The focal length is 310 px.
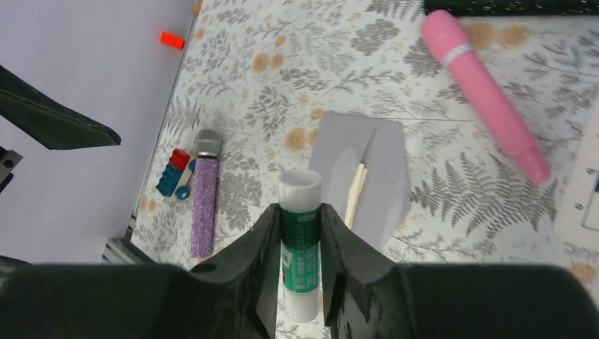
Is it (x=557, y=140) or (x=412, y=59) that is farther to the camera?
(x=412, y=59)

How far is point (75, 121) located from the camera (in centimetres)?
20.2

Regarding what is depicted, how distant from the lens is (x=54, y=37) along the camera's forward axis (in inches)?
23.06

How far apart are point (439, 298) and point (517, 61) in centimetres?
43.1

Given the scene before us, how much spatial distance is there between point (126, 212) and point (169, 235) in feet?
0.76

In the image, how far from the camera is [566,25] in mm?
338

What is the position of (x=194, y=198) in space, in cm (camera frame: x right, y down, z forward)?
(-19.9, 4.8, 56.4)

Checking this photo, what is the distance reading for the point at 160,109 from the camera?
31.50 inches

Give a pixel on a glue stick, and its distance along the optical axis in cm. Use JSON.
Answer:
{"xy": [299, 189], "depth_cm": 12.8}

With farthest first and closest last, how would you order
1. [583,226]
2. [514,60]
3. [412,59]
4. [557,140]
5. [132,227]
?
[132,227]
[412,59]
[514,60]
[557,140]
[583,226]

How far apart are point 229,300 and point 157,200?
71.5cm

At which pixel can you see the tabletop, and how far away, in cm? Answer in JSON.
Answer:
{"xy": [452, 205], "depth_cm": 37.3}

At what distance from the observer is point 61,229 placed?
688 mm

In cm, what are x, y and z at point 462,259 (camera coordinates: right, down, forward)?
(18.9, 10.2, 35.9)

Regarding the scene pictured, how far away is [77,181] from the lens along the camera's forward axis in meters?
0.69

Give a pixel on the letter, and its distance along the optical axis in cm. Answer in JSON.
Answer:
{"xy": [384, 185], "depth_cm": 41.9}

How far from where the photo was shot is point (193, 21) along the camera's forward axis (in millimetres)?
743

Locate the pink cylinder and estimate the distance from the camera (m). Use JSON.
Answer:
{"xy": [488, 99], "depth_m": 0.340}

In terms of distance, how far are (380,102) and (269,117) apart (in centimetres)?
20.3

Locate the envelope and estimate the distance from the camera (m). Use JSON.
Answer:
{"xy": [388, 166], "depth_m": 0.421}

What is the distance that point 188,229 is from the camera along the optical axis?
2.035ft

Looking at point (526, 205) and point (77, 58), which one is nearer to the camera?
point (526, 205)
